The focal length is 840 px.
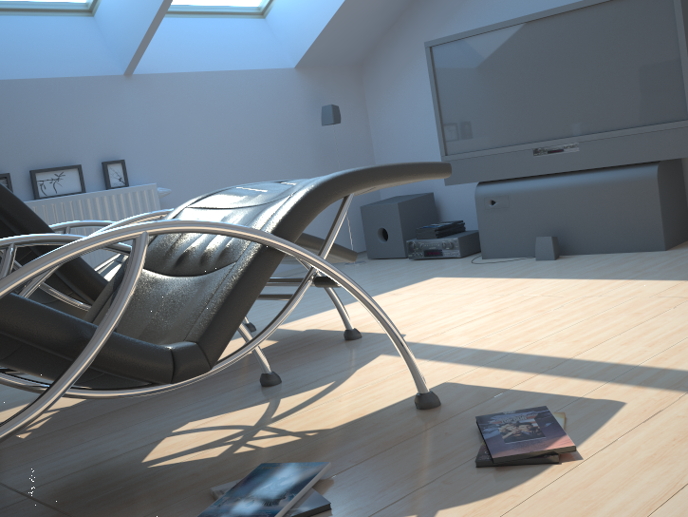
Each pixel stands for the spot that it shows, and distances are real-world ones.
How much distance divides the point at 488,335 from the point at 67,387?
1.85m

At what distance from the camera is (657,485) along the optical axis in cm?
169

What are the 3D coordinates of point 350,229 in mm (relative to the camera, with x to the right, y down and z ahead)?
(53, -227, 6562)

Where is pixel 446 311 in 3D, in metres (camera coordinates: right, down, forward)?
(0.47, 0.24, 3.85)

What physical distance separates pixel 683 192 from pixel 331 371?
2749 millimetres

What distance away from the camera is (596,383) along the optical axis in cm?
241

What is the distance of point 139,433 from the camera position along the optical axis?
268 cm

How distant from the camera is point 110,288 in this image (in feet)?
8.37

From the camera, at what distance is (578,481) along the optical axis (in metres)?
1.77

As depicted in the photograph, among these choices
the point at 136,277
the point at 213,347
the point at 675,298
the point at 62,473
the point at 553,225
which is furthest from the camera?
the point at 553,225

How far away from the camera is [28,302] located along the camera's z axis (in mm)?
1763

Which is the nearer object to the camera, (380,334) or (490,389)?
(490,389)

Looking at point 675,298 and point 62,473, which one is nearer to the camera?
point 62,473

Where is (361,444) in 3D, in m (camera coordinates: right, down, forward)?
(0.05, 0.49, 2.23)

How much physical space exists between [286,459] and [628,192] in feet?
10.2

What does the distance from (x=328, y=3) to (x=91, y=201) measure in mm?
2153

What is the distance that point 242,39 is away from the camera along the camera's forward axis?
20.0 ft

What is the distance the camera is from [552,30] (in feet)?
15.8

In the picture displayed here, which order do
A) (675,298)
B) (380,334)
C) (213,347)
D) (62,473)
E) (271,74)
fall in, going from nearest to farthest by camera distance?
1. (213,347)
2. (62,473)
3. (675,298)
4. (380,334)
5. (271,74)

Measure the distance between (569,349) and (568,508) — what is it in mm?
1242

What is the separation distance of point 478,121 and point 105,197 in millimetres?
2340

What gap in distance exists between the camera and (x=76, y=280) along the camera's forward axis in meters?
2.84

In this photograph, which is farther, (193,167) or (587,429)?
(193,167)
